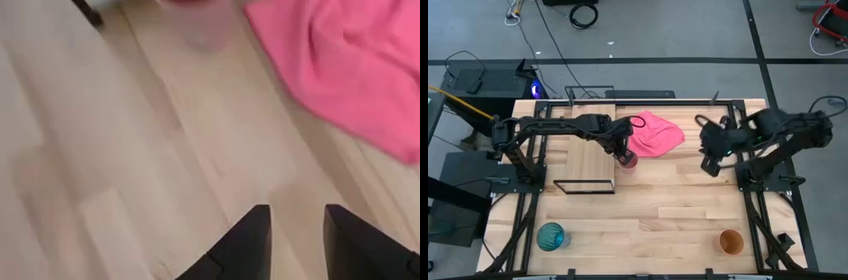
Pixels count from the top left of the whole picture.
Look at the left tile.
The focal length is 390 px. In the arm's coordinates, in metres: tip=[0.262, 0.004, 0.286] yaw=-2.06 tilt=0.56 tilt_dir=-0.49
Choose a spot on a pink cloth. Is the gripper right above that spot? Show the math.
Pink cloth: pixel (365, 43)
Where the gripper would land: (276, 230)
Gap right in the picture ≈ 0.100 m
Gap up in the picture ≈ 0.205 m
Picture right, in the arm's axes = (cos(yaw), sin(yaw)) = (cos(-2.06), sin(-2.06)) = (-0.470, -0.883)
Picture up, in the arm's axes = (-sin(yaw), cos(yaw)) = (0.883, -0.470)
Move = gap right × picture right + gap up × picture up = 0.100 × (-0.470, -0.883) + 0.205 × (0.883, -0.470) = (0.134, -0.185) m
Goal = tip + move = (0.262, 0.004) + (0.134, -0.185) = (0.396, -0.181) m
Distance to move = √(0.134² + (-0.185)²) = 0.228 m
Lined up (within 0.02 m)? 0.228 ≥ 0.02, so no
